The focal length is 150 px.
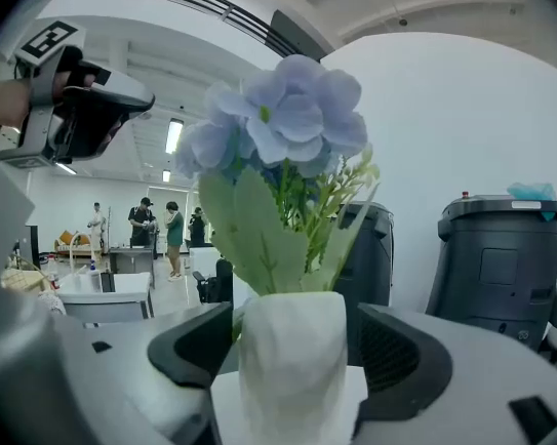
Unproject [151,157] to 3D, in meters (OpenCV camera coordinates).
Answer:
(-3.199, -1.636, 3.165)

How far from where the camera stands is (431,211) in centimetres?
91.8

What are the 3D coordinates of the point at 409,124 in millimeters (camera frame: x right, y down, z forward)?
(1182, -914, 1007)

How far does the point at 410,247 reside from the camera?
3.385ft

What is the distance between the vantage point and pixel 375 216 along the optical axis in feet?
2.211

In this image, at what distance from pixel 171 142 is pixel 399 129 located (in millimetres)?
3104

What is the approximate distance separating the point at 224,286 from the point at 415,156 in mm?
2088

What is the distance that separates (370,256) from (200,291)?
1.688 metres

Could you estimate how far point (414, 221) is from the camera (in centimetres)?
101.9

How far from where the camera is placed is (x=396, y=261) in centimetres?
111.0

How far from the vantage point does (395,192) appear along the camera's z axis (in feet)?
3.765

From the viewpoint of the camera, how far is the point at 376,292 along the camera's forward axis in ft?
2.199

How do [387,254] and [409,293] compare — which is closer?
[387,254]

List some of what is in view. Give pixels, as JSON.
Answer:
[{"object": "white vase", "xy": [291, 374]}]

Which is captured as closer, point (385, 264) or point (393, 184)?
point (385, 264)

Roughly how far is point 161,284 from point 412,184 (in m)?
4.219

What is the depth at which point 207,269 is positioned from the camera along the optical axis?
11.707ft
